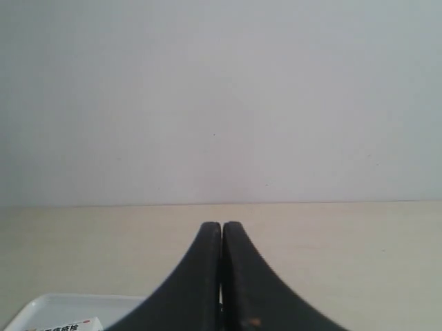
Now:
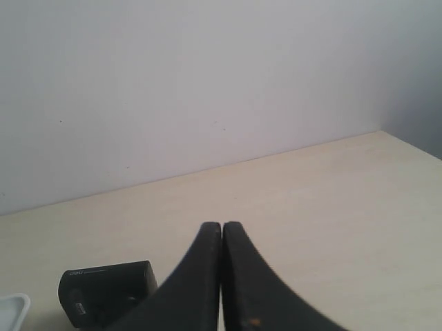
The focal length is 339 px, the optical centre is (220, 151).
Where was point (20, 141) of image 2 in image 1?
[182, 147]
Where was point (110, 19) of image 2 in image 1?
[282, 46]
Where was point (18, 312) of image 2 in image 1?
hidden
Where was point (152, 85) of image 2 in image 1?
[310, 111]
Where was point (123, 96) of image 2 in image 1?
[279, 119]
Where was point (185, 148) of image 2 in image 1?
[331, 177]
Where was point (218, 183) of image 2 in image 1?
[364, 222]
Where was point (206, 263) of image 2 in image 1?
on the gripper
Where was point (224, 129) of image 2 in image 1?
[380, 164]
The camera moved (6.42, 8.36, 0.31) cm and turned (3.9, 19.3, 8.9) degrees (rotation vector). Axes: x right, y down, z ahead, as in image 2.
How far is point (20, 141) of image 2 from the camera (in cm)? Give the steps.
Same point in image 1: (182, 147)
Lens distortion: small
Without the rotation = (182, 147) rotated by (-3.9, -19.3, -8.9) degrees = (59, 187)
Shift in y = 187 - 141 = 46 px
Pixels from centre = 187 - 151 = 36 px
Depth = (focal length * move down - pixels from centre * move ahead) / shift = (339 * 8.36 - 36 * 0.31) / 46 = (2834.04 - 11.16) / 46 = 2822.88 / 46 = 61.4 cm
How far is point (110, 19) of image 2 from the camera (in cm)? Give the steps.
Same point in image 1: (282, 46)
Lens distortion: small
Without the rotation = (282, 46) rotated by (-3.9, -19.3, -8.9) degrees = (152, 71)
Shift in y = 71 - 19 = 52 px
Pixels from centre = 71 - 151 = -80 px
Depth = (focal length * move down - pixels from centre * move ahead) / shift = (339 * 8.36 - (-80) * 0.31) / 52 = (2834.04 - (-24.8)) / 52 = 2858.84 / 52 = 55.0 cm
